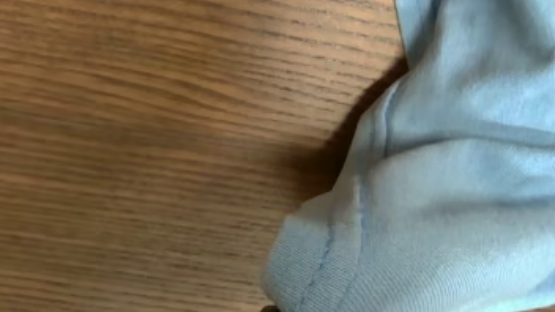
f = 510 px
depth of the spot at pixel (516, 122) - 184 millimeters
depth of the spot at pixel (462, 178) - 183 millimeters
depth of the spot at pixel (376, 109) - 187 millimeters
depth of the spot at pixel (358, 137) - 189 millimeters
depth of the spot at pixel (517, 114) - 183 millimeters
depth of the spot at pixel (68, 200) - 199 millimeters
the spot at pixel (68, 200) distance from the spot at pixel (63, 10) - 71 millimeters
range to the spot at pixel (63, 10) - 186 millimeters
